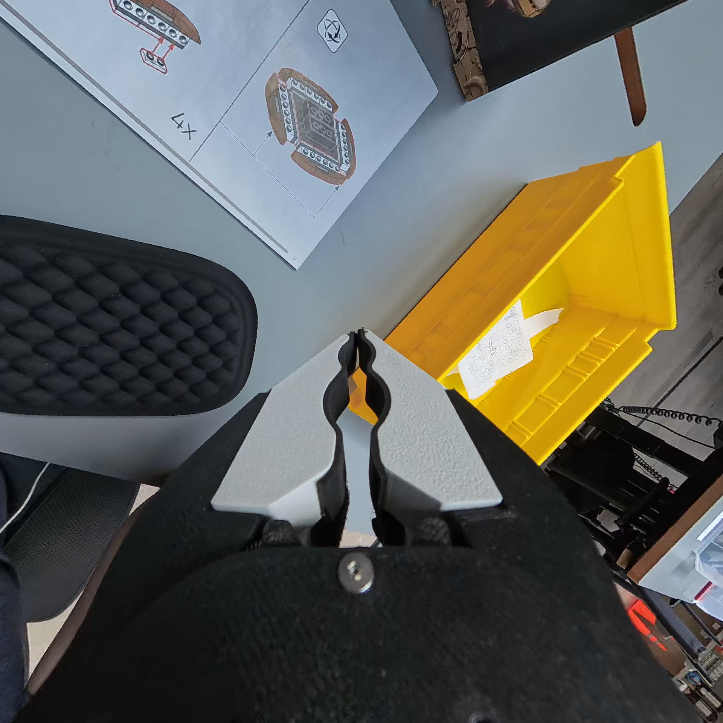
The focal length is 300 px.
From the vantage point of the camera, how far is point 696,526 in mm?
963

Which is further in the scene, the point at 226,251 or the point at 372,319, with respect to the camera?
the point at 372,319

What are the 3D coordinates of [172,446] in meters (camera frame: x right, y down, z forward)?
(-0.167, 0.075, 0.268)

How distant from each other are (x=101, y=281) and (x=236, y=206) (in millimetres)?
99

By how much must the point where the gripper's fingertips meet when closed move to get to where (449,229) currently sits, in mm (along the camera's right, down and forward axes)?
(86, -113, 136)

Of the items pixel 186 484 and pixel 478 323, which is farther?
pixel 478 323

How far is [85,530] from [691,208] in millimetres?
2746

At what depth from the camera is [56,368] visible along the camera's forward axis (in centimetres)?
19.8

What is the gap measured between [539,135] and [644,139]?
0.163 m

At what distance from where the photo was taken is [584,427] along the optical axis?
70.77 inches

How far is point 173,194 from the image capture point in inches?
7.86

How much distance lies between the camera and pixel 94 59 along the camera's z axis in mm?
163

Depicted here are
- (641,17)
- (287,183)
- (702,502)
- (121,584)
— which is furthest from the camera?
(702,502)

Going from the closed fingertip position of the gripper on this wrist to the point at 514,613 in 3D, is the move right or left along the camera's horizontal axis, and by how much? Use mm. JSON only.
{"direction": "right", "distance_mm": 25}

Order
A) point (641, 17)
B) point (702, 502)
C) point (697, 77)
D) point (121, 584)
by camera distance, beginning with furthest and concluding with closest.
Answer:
1. point (702, 502)
2. point (697, 77)
3. point (641, 17)
4. point (121, 584)

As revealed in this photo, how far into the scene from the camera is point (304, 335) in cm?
27.5

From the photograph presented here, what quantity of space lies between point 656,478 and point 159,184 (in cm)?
339.4

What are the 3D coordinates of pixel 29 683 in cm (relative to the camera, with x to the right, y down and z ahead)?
(-22.3, 21.6, 20.4)

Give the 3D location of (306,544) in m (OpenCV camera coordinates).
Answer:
(-0.014, 0.048, 0.079)

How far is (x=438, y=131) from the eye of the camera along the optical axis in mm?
249

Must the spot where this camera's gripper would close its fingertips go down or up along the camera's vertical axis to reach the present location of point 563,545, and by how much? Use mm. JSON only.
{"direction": "down", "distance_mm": 48}

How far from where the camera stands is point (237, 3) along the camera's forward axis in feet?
0.576

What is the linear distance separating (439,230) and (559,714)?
0.303 m

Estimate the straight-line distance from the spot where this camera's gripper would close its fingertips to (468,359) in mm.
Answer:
225

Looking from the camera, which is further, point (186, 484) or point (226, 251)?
point (226, 251)

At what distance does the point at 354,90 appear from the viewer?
0.705 ft

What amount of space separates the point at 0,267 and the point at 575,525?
0.915ft
